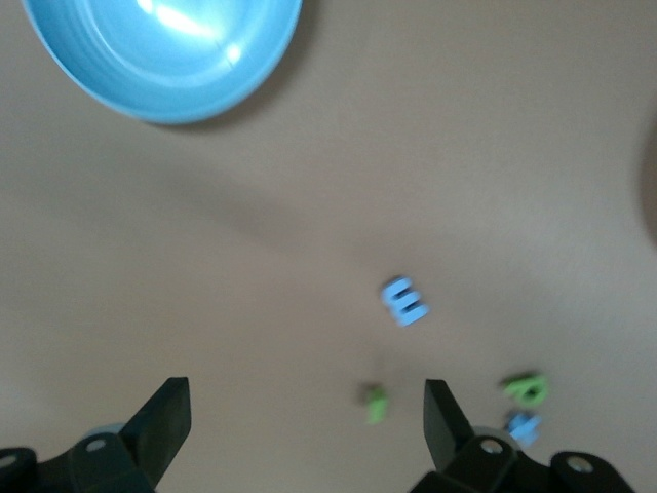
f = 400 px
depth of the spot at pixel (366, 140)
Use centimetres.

30 centimetres.

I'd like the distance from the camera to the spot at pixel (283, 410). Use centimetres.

The spot at pixel (283, 410) sits about 36 centimetres away.

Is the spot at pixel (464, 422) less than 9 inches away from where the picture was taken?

Yes

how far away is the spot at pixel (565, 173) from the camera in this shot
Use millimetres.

Close to 301 millimetres.

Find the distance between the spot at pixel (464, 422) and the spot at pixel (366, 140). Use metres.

About 0.23 metres, straight-line.

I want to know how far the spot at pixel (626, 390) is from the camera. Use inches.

The camera is 13 inches from the spot at pixel (626, 390).

